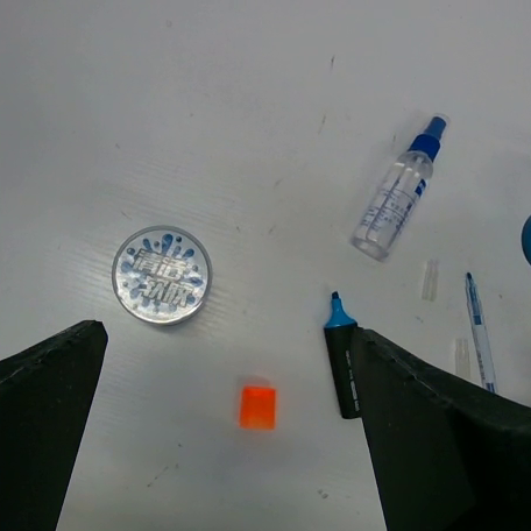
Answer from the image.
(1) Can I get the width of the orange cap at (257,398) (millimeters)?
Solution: approximately 27 millimeters
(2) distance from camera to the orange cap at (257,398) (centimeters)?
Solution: approximately 34.9 centimeters
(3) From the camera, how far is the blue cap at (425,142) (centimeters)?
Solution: approximately 37.1 centimeters
